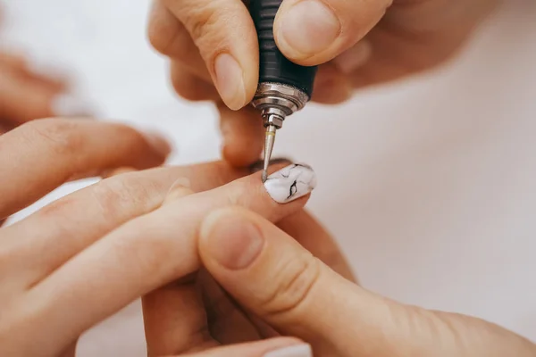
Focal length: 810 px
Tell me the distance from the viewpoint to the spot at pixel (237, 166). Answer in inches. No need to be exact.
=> 11
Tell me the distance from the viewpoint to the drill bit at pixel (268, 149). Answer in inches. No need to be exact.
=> 9
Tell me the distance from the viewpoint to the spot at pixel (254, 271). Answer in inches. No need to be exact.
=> 8
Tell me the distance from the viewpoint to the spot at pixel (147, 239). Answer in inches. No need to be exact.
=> 8
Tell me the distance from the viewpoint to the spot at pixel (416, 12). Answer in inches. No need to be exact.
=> 12
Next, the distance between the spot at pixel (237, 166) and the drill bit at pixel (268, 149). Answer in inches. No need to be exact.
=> 2
